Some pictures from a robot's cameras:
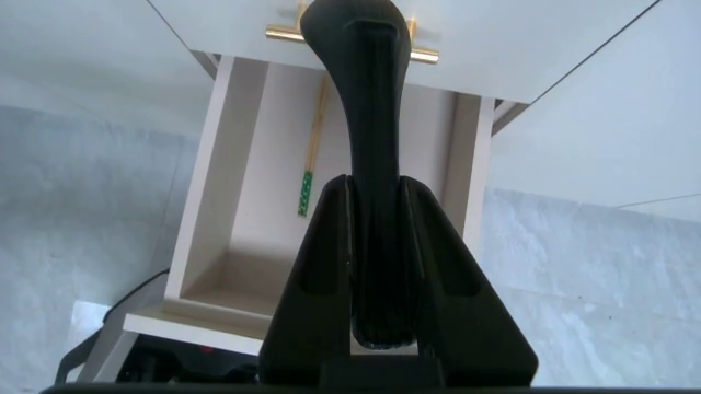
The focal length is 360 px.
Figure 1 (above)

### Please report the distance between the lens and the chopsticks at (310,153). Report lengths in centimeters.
It's about 54.4 cm away.

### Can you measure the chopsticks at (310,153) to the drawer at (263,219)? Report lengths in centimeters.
Around 12.4 cm, point to point.

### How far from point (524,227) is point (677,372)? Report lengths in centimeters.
Looks like 49.4 cm.

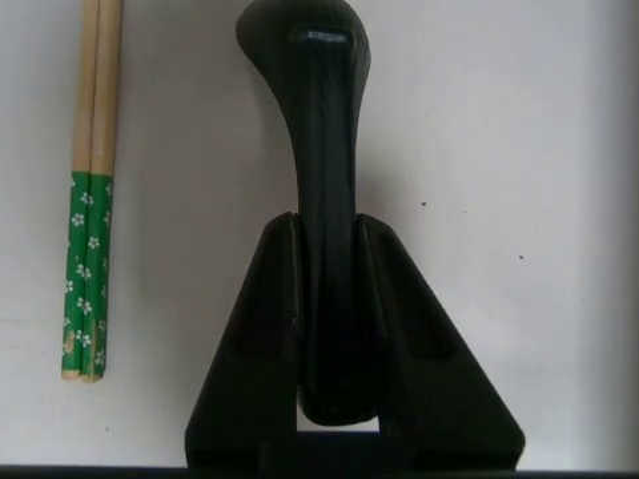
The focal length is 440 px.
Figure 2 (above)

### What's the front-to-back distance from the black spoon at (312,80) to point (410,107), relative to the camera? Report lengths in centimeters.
5.3 cm behind.

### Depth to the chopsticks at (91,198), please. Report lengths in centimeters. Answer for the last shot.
Somewhere near 15.1 cm.

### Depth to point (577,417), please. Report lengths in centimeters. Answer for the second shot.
Close to 17.7 cm.

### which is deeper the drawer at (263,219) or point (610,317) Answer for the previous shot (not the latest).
Point (610,317), it's more distant.

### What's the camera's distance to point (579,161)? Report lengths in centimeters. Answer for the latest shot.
Maybe 17.3 cm.

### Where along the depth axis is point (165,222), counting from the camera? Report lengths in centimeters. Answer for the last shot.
About 15.8 cm from the camera.

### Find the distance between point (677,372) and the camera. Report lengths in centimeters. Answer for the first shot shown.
I'd say 83.9 cm.

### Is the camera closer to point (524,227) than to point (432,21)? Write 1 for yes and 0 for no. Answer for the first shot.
0

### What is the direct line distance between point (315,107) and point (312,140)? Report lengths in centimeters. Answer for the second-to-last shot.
Roughly 5.1 cm.

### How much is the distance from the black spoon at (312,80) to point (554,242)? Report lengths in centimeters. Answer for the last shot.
They're about 11.9 cm apart.

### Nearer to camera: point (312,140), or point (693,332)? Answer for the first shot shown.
Point (312,140) sits closer.

